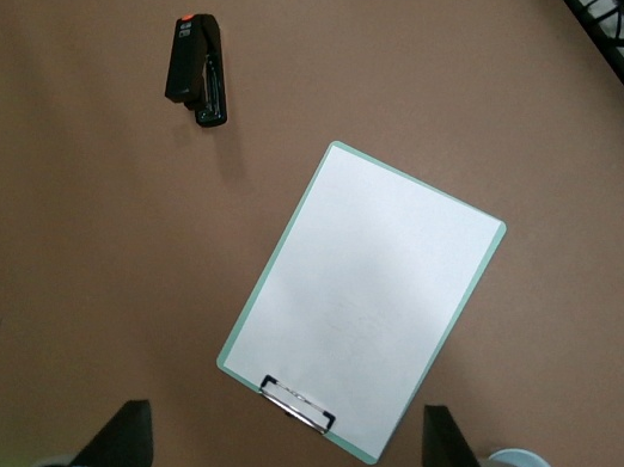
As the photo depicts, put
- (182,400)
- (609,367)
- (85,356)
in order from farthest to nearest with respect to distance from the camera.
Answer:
(85,356) > (182,400) > (609,367)

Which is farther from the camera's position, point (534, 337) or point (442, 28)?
point (442, 28)

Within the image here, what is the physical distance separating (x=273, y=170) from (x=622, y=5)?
41.4cm

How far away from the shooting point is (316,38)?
0.572 metres

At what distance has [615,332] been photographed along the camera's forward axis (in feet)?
1.525

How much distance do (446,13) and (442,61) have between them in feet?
0.188

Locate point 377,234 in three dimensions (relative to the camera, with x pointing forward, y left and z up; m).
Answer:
(0.531, -0.075, -0.002)

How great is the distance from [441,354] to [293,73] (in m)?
0.376

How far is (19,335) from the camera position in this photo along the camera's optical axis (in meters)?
0.638

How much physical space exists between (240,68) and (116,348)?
1.292 feet

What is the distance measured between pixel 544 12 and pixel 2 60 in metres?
0.730

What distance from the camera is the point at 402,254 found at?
1.712 feet

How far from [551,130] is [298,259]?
31.6 centimetres

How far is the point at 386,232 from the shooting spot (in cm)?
52.8

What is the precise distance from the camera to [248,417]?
1.803 ft

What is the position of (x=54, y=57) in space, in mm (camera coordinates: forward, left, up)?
(663, 364, 248)

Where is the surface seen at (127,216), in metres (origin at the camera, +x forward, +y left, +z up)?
(0.613, 0.243, 0.022)

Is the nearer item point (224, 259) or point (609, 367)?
point (609, 367)

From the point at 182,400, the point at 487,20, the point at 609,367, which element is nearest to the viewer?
the point at 609,367

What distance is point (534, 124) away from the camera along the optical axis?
0.503 meters

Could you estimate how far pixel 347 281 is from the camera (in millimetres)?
534

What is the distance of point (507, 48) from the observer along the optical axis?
0.517 meters

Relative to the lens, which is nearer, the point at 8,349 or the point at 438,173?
the point at 438,173
